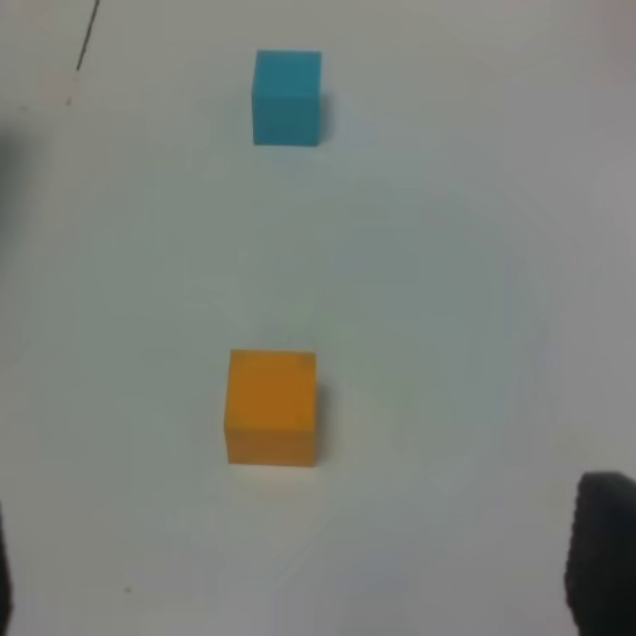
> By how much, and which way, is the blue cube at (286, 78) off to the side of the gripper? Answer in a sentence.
Lining my fingers up with the blue cube at (286, 78) takes a sideways move of 0.030 m to the right.
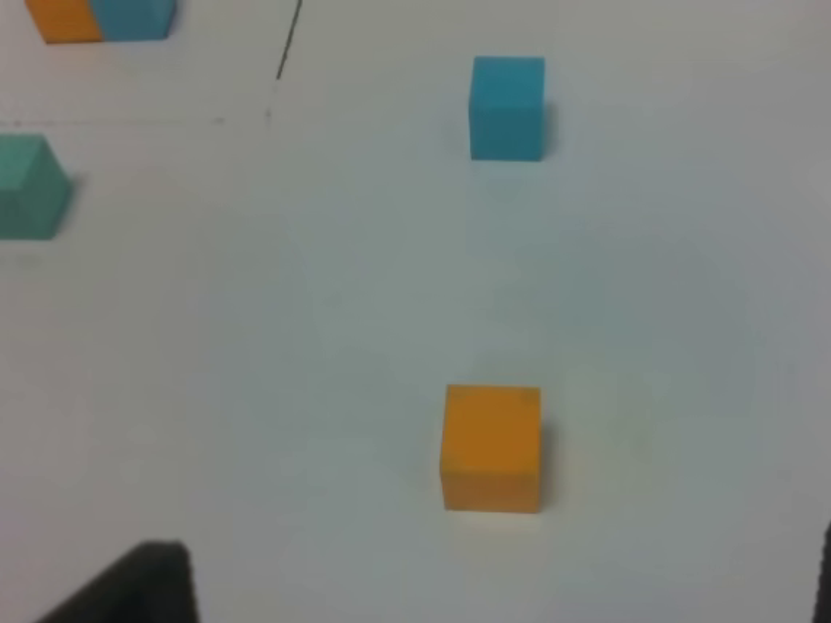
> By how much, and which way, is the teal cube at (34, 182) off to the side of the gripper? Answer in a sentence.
Lining my fingers up with the teal cube at (34, 182) takes a sideways move of 0.219 m to the left.
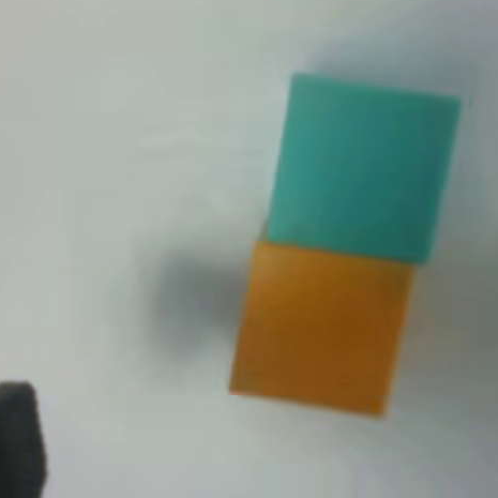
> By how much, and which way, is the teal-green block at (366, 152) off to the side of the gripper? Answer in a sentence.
Lining my fingers up with the teal-green block at (366, 152) takes a sideways move of 0.022 m to the right.
